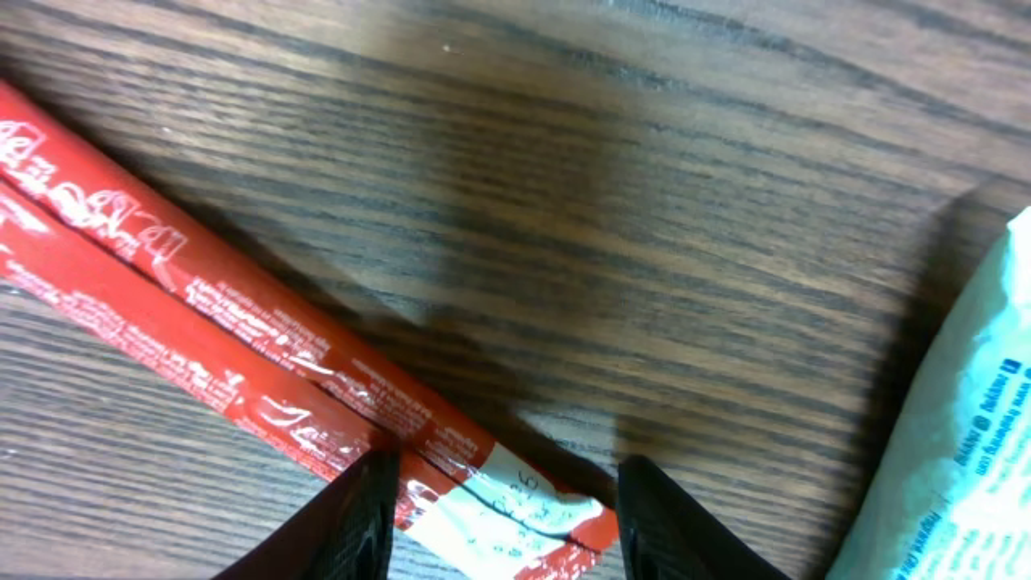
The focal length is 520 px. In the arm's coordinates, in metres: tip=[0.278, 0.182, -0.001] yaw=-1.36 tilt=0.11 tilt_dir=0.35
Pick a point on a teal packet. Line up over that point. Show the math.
Teal packet: at (943, 522)
Going straight down, the gripper lands at: (510, 474)
Gap right in the image ≈ 0.065 m
Gap up in the image ≈ 0.006 m (as if seen from straight overhead; perspective puts the point's pixel below the landing spot)
Image right, in the arm's axes = (cos(yaw), sin(yaw)) = (cos(-1.36), sin(-1.36)) = (0.209, -0.978)
Image up, in the arm's axes = (-sin(yaw), cos(yaw)) = (0.978, 0.209)
Move = gap right * image right + gap up * image up = 0.065 * (0.209, -0.978) + 0.006 * (0.978, 0.209) = (0.019, -0.062) m
Goal = tip + move = (0.278, 0.182) + (0.019, -0.062) = (0.297, 0.120) m
Distance to move = sqrt(0.019^2 + (-0.062)^2) = 0.065 m
Lined up already (within 0.02 m)? 0.065 >= 0.02, so no
